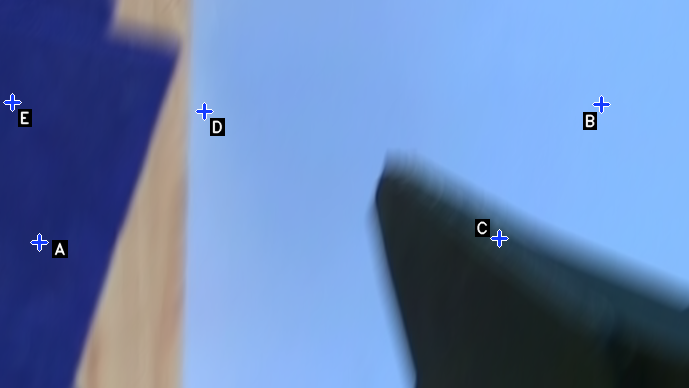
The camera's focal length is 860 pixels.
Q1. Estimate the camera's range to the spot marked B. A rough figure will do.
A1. Around 44 cm.

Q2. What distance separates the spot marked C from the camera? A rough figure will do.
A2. Around 11 cm.

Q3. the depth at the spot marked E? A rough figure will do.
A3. Around 44 cm.

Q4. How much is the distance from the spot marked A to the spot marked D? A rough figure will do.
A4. Around 14 cm.

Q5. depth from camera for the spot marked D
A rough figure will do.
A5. Around 57 cm.

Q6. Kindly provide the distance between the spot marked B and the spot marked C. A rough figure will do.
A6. Around 34 cm.

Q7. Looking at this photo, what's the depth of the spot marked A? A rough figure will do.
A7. Around 49 cm.

